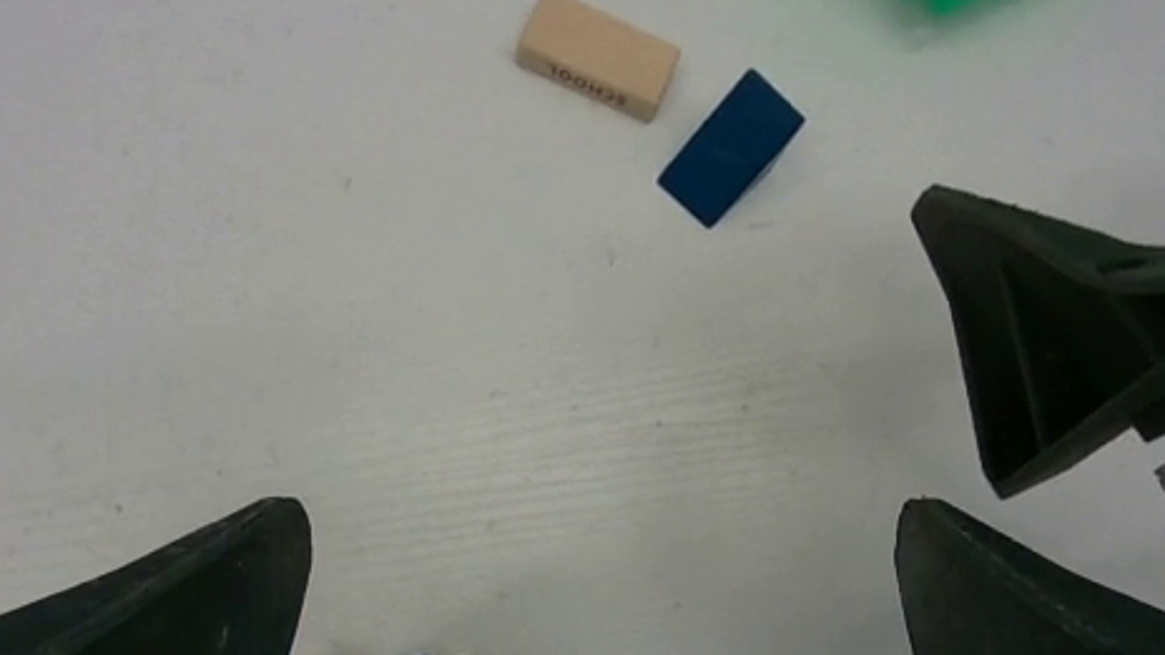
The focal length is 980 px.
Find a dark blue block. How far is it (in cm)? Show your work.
Position in the image: (744, 136)
Endpoints: (683, 206), (780, 94)
Size in pixels = √((780 − 683)² + (206 − 94)²) = 148 px
True size ≈ 5.7 cm
Depth = focal length × true size ÷ size in pixels = 980 × 5.7 ÷ 148 = 37.7 cm
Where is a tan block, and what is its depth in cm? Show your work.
Position in the image: (583, 48)
Endpoints: (529, 24), (666, 85)
Size in pixels = √((666 − 529)² + (85 − 24)²) = 150 px
True size ≈ 5.9 cm
Depth = focal length × true size ÷ size in pixels = 980 × 5.9 ÷ 150 = 38.5 cm
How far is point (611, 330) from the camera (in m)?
0.371
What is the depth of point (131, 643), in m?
0.098
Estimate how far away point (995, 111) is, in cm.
44.8
